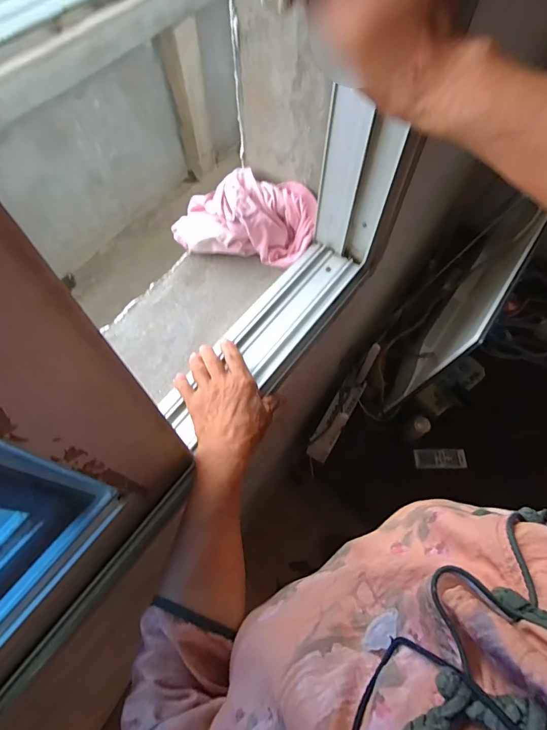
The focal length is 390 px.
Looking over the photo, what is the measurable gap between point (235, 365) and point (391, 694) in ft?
1.061

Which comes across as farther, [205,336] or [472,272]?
[472,272]

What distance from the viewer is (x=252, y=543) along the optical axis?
1083 millimetres

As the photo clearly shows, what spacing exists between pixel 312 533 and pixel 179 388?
32.16 inches

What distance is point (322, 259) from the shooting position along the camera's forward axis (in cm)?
56.4

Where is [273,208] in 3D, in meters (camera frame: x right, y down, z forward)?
(0.000, -0.232, 0.572)

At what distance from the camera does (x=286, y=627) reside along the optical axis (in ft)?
0.918

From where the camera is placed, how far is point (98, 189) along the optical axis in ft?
6.193

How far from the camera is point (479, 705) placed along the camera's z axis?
156 millimetres

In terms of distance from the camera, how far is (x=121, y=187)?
2.028 meters

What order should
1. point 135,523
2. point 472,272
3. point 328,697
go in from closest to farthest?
point 328,697 → point 135,523 → point 472,272

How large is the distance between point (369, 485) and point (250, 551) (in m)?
0.378

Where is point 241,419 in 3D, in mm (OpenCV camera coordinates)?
(-33, 57, 406)

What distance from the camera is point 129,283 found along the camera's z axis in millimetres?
2071

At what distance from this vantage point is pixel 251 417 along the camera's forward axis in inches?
16.25

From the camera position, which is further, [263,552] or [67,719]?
[263,552]

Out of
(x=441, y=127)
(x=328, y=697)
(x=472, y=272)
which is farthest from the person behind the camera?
(x=472, y=272)

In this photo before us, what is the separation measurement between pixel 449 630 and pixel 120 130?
2271mm

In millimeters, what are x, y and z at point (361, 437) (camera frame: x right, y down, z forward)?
(238, 198, 1051)

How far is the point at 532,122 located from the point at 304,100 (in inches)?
12.01

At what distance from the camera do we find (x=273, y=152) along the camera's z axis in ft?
1.848

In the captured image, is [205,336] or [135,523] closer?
[135,523]

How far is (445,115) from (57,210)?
1.907 meters
